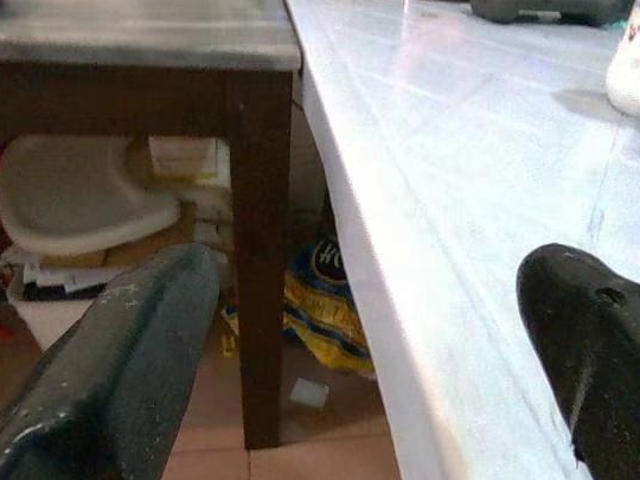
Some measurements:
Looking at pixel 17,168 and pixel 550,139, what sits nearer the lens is pixel 550,139.
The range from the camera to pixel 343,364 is 0.90 m.
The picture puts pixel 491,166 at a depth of 0.26 m.
